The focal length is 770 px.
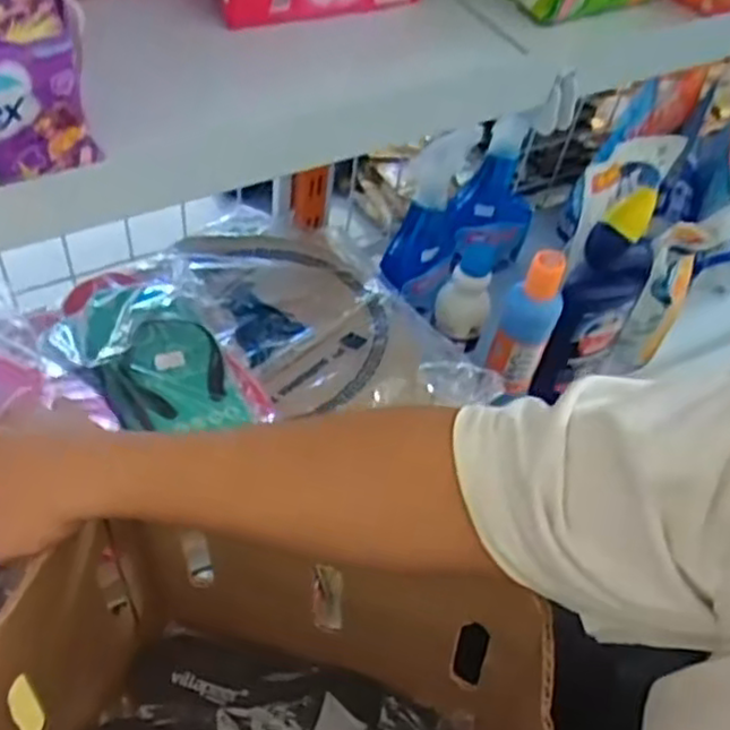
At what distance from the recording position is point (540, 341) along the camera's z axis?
747 mm

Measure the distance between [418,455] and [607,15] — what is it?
343 mm

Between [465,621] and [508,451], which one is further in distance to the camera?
[465,621]

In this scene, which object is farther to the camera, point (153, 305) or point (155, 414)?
point (153, 305)

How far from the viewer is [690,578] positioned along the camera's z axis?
30.5 centimetres

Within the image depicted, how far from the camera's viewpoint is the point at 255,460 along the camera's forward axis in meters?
0.374

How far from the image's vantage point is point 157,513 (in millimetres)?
388

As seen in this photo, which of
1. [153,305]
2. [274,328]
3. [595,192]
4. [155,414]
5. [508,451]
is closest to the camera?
[508,451]

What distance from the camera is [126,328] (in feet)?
1.943

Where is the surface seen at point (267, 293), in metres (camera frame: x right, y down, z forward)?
(-0.089, -0.061, 0.702)

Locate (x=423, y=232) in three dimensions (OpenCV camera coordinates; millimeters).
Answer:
(59, -136, 861)

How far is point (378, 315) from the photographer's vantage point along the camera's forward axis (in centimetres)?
69.9

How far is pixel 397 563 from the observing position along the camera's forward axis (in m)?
0.390

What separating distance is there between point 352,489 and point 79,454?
0.154 meters

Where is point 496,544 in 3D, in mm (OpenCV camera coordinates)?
(60, 85, 361)

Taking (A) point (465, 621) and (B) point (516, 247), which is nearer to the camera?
(A) point (465, 621)

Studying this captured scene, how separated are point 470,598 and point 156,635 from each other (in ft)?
0.824

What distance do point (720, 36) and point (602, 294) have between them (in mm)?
254

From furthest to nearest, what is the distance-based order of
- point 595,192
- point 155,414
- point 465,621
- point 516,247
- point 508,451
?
point 516,247, point 595,192, point 155,414, point 465,621, point 508,451

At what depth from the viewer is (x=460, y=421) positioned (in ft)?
1.271

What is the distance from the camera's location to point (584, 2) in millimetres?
530

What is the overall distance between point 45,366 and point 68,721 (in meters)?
0.255

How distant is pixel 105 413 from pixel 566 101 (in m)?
0.356
